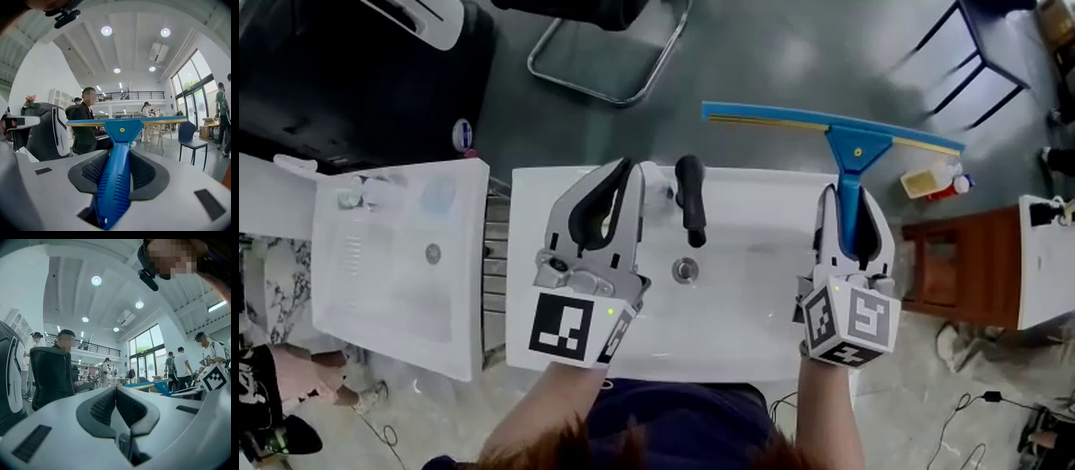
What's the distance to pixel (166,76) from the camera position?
4.78 metres.
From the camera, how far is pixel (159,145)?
2.04 metres.
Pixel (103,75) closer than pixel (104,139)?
No.
